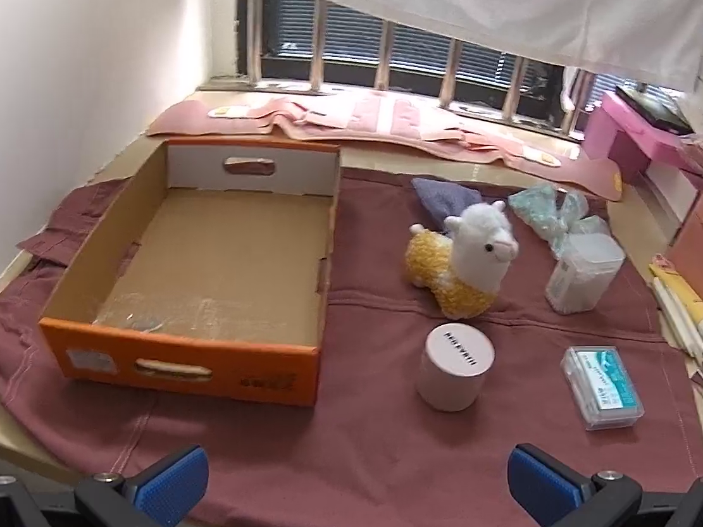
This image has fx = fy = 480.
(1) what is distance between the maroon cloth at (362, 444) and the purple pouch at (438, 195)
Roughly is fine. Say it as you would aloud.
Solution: thirteen inches
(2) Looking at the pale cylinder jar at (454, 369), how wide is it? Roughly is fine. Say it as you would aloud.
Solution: two inches
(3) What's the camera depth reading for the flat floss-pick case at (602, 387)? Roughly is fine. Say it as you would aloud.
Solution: fifteen inches
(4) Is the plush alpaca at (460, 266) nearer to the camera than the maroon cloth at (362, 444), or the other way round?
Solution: the maroon cloth
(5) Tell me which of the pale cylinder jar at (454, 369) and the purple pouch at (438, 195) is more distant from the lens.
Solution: the purple pouch
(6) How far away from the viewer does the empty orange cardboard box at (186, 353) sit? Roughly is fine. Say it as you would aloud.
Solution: twelve inches
